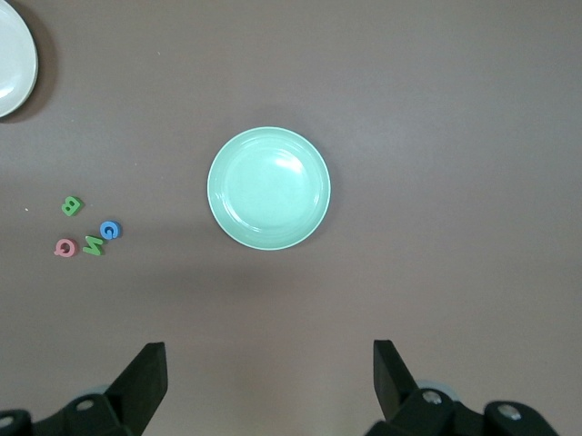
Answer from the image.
Question: Does the mint green plate have a width larger than 100 millimeters? (yes/no)
Answer: yes

Question: Report the depth value at the mint green plate. A rough figure will do.
Answer: 587 millimeters

